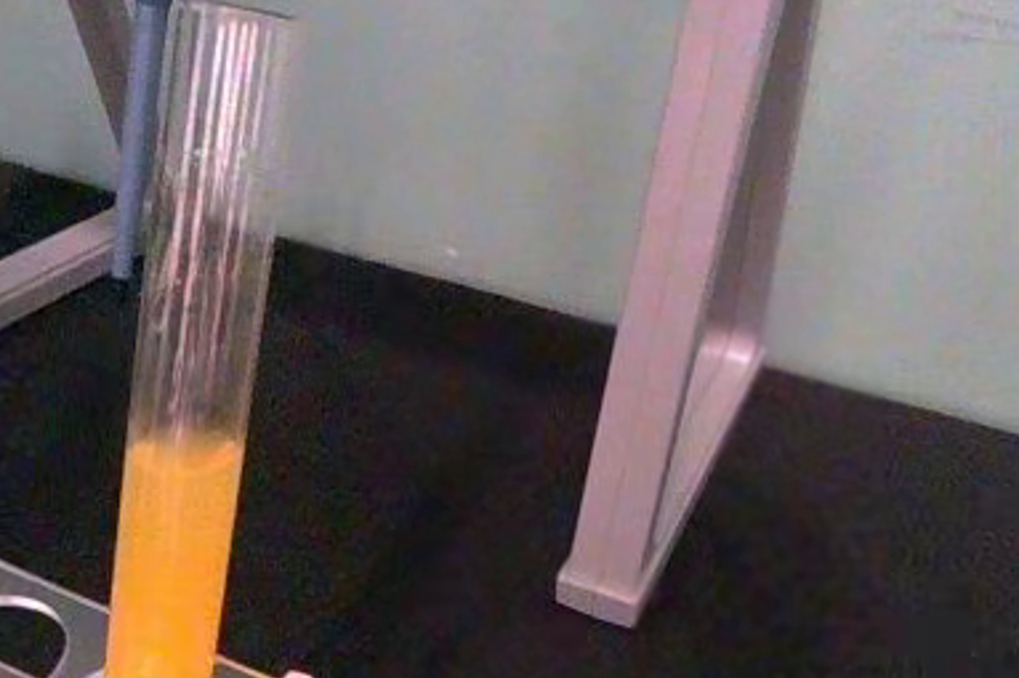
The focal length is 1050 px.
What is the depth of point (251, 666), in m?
0.29
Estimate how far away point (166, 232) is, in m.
0.14
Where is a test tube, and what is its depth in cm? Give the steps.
Position in the image: (216, 158)
Edges: (128, 442), (242, 453)
Apparent span = √((242 − 128)² + (453 − 442)²) = 115 px
Actual span ≈ 1.6 cm
Distance from the camera = focal length × actual span / apparent span = 1050 × 1.6 / 115 = 14.6 cm
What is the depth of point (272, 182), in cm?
14.1
